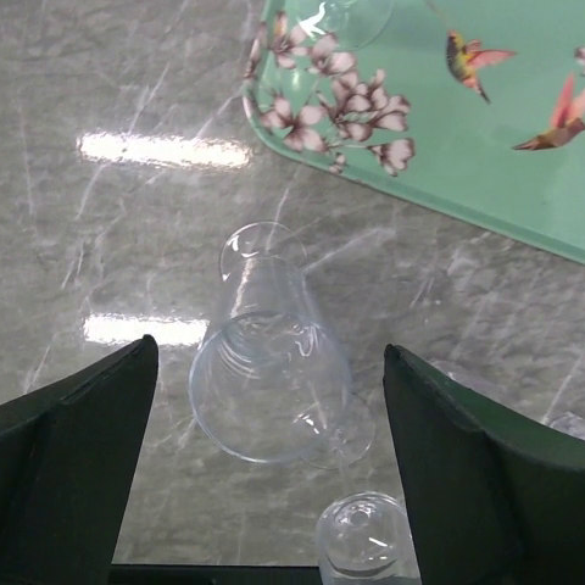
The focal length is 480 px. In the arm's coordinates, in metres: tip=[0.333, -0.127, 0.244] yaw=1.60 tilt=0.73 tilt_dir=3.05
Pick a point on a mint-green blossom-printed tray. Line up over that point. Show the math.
Mint-green blossom-printed tray: pixel (522, 118)
Spot straight below the gripper: (252, 271)
Error right in the image ≈ 0.204 m
Error up in the image ≈ 0.118 m
Image right, in the arm's axes = (cos(yaw), sin(yaw)) = (cos(1.60), sin(1.60)) = (-0.029, 1.000)
Image up, in the arm's axes = (-sin(yaw), cos(yaw)) = (-1.000, -0.029)
Move = error right × image right + error up × image up = 0.204 × (-0.029, 1.000) + 0.118 × (-1.000, -0.029) = (-0.124, 0.201) m
Target = tip + move = (0.333, -0.127) + (-0.124, 0.201) = (0.209, 0.074) m
Distance to move = √((-0.124)² + 0.201²) = 0.236 m
Lined up already (within 0.02 m)? 0.236 ≥ 0.02, so no
